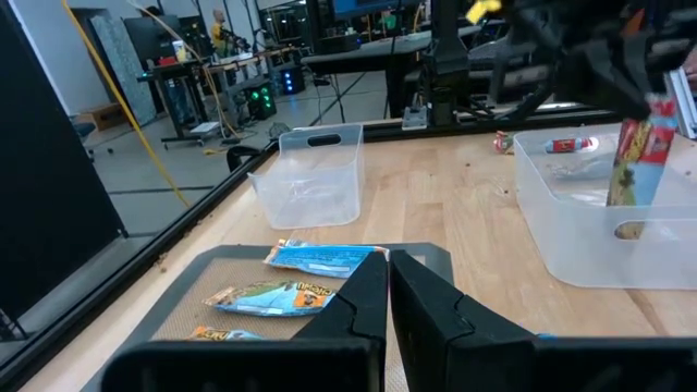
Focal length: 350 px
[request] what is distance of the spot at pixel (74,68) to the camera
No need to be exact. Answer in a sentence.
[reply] I'd estimate 476 centimetres.
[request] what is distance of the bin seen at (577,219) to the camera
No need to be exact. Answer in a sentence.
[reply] I'd estimate 28 centimetres.
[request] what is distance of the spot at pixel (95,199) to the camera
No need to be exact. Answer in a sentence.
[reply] I'd estimate 219 centimetres.
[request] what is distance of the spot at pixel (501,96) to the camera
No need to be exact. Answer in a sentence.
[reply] I'd estimate 35 centimetres.
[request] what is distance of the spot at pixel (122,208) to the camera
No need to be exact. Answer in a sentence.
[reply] I'd estimate 284 centimetres.
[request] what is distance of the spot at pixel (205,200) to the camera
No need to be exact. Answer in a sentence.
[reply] I'd estimate 56 centimetres.
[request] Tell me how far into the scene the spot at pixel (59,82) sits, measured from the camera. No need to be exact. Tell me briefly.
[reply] About 451 centimetres.
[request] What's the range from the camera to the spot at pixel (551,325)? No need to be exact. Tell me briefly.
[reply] Looks like 28 centimetres.
